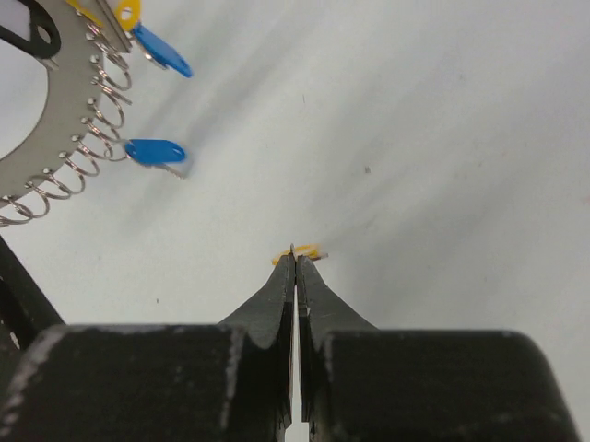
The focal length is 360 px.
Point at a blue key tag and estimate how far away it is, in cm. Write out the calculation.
Location: (150, 152)
Opposite edges: (126, 152), (185, 152)
Size in pixels = 185 − 126 = 59 px
Real size ≈ 4.5 cm
Distance = focal length × real size / size in pixels = 360 × 4.5 / 59 = 27.5 cm
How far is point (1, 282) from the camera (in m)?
0.31
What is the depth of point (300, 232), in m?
0.25
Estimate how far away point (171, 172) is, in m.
0.28
